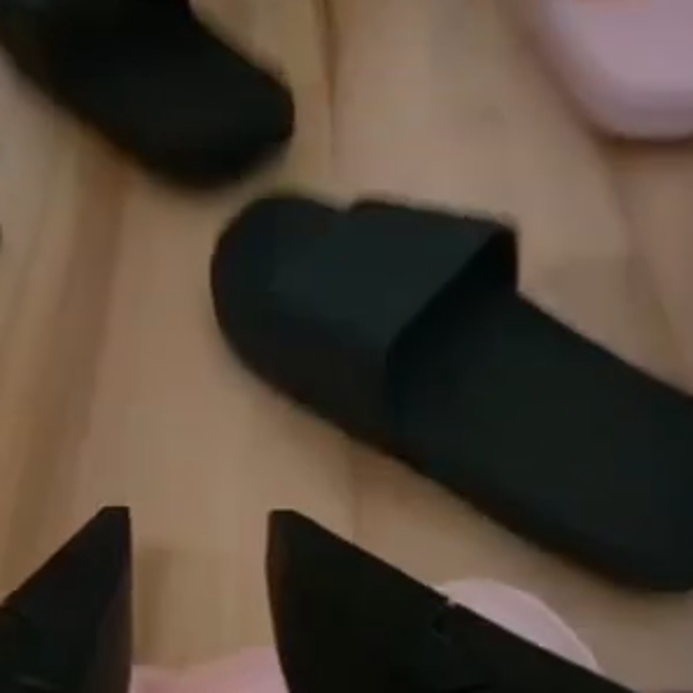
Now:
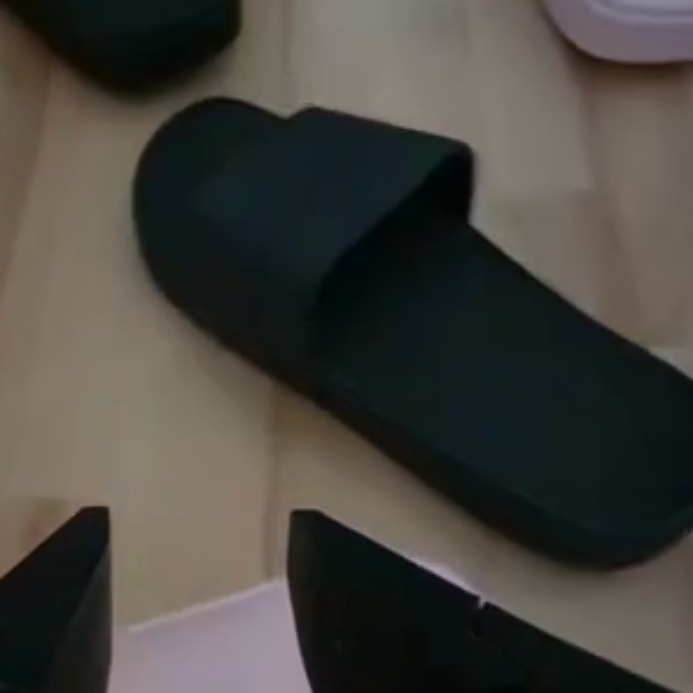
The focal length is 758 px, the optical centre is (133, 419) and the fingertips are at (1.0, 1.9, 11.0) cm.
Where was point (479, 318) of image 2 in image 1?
[534, 374]
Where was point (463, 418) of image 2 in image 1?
[526, 462]
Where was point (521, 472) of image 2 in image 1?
[584, 506]
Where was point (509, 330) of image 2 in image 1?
[563, 383]
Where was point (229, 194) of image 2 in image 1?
[299, 278]
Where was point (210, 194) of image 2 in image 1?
[281, 278]
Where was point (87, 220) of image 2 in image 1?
[169, 303]
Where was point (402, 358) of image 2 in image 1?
[467, 412]
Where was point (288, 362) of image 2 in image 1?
[363, 419]
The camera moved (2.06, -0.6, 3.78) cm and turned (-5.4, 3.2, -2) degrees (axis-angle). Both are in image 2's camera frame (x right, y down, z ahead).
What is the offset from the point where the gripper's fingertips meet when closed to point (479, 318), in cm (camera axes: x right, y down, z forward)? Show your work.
Match in image 1: (534, 374)
Lens distortion: small
Without the rotation = (534, 374) rotated by (5.4, -3.2, 2) degrees = (487, 317)
Disparity in x = 487 - 479 = 8 px, too small to triangulate
Depth by eye ≈ 26.2 cm
Right of the camera = (x - centre x) × depth / focal length = (479 - 133) × 26.2 / 758 = 12.0 cm
Down from the camera = (y - centre y) × depth / focal length = (318 - 419) × 26.2 / 758 = -3.5 cm
From the fingertips = (right, down, depth) - fingertips = (12.0, -3.5, 26.2) - (1.0, 1.9, 11.0) = (11.0, -5.4, 15.2) cm
Is that point where the fingertips would close? no
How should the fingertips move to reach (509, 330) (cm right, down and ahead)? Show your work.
Match in image 1: (563, 383)
Lens distortion: small
Without the rotation = (563, 383) rotated by (5.4, -3.2, 2) degrees = (514, 327)
Disparity in x = 514 - 509 = 5 px, too small to triangulate
Depth by eye ≈ 25.9 cm
Right of the camera ≈ 13.0 cm
Down from the camera ≈ -3.1 cm
From the fingertips = (right, down, depth) - fingertips = (13.0, -3.1, 25.9) - (1.0, 1.9, 11.0) = (12.0, -5.0, 14.9) cm
Is that point where the fingertips would close? no
